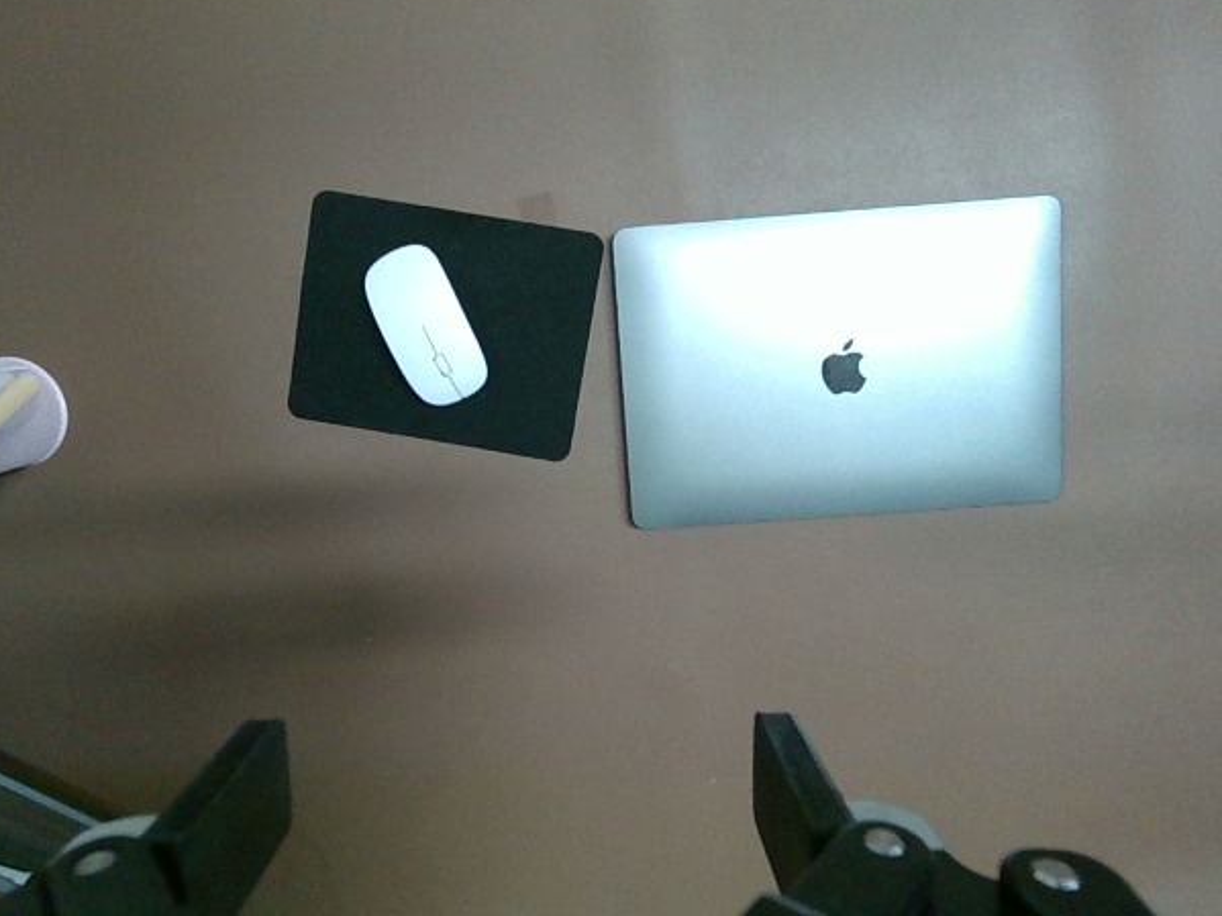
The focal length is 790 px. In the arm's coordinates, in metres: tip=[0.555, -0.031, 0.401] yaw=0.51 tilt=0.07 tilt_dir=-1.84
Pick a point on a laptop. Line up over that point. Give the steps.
Laptop: at (825, 364)
Where the gripper would land: (589, 443)
Gap right in the image ≈ 0.165 m
Gap up in the image ≈ 0.055 m
Image right, in the arm's axes = (cos(yaw), sin(yaw)) = (cos(0.51), sin(0.51)) = (0.873, 0.488)
Image up, in the arm's axes = (-sin(yaw), cos(yaw)) = (-0.488, 0.873)
Move = gap right · image right + gap up · image up = 0.165 · (0.873, 0.488) + 0.055 · (-0.488, 0.873) = (0.117, 0.129) m
New position = tip + move = (0.555, -0.031) + (0.117, 0.129) = (0.672, 0.098) m
Distance to move = √(0.117² + 0.129²) = 0.174 m
Lined up before the move (within 0.02 m)? 0.174 ≥ 0.02, so no
